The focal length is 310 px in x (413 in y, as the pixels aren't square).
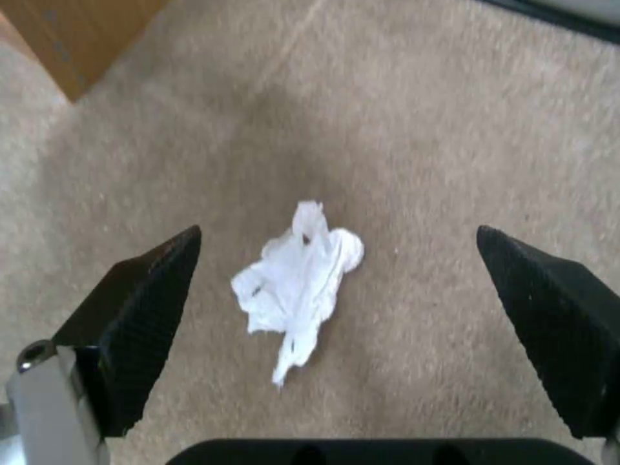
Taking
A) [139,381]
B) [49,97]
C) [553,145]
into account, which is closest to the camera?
[139,381]

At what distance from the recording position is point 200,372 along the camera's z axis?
23.8cm

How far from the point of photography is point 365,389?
0.222m

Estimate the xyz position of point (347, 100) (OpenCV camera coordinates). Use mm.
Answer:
(38, -101, 322)

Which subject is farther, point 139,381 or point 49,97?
point 49,97

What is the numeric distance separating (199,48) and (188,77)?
0.034 m

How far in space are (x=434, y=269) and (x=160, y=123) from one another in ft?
0.952

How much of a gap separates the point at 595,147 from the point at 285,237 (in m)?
0.281

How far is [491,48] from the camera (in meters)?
0.328

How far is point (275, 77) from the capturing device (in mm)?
339

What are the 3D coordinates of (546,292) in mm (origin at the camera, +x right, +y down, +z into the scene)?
(65, 12, 85)

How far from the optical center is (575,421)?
76 mm

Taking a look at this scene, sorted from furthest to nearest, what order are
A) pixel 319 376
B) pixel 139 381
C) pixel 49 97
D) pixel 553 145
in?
pixel 49 97 → pixel 553 145 → pixel 319 376 → pixel 139 381

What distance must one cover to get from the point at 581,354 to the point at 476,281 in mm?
180

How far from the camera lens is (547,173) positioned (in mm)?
272

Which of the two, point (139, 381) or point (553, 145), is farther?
point (553, 145)

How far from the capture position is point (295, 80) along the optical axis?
0.335 metres

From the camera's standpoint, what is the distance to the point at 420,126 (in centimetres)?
30.4

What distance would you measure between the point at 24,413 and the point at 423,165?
11.34 inches

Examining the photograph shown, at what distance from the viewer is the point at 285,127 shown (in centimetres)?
31.7

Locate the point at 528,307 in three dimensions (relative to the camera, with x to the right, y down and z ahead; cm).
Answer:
(6.5, 1.7, 9.2)

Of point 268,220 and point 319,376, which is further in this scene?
point 268,220

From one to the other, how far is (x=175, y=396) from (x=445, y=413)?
0.194 metres
